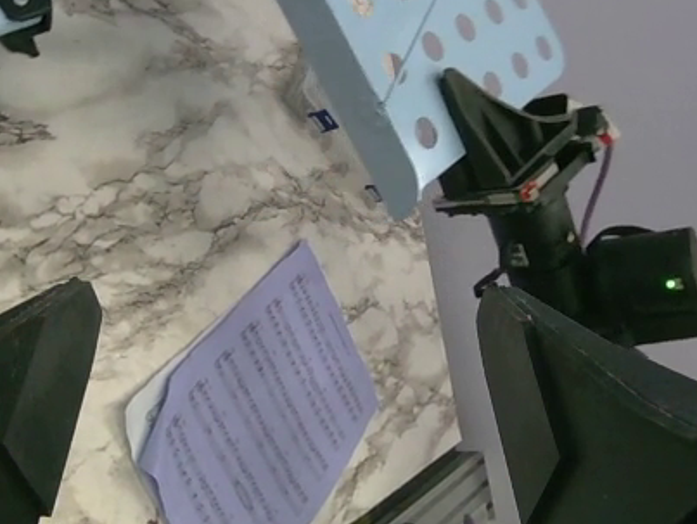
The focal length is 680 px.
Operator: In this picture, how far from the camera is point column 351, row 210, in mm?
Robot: about 786 mm
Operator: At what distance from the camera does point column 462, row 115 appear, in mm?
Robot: about 410 mm
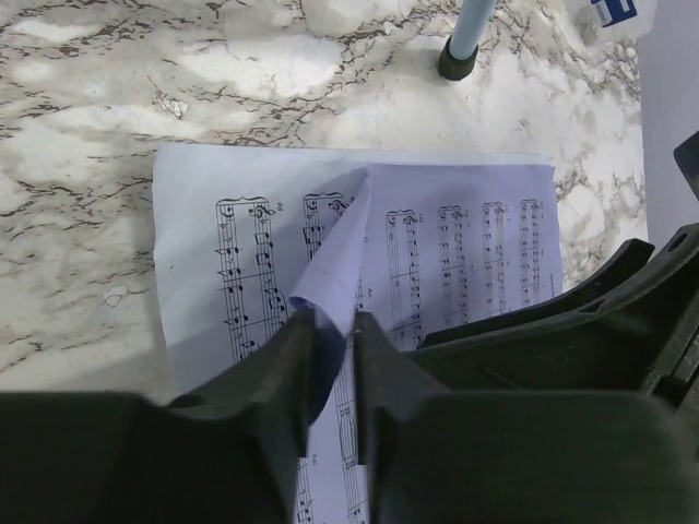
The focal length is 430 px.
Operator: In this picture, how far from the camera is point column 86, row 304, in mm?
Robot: about 136 mm
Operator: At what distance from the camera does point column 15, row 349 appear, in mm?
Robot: about 125 mm
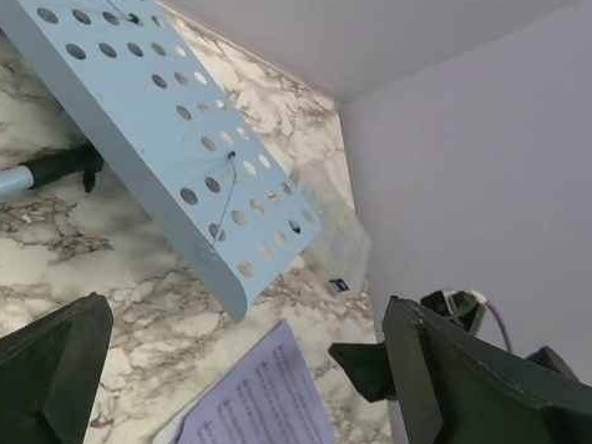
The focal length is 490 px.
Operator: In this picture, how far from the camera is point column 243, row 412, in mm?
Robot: about 585 mm
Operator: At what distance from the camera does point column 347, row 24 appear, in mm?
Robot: about 785 mm
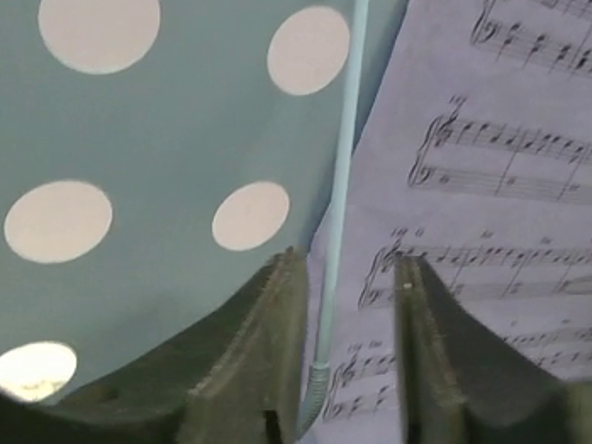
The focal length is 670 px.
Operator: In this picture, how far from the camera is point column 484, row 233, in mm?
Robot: about 200 mm
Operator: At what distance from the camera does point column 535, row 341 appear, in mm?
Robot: about 250 mm
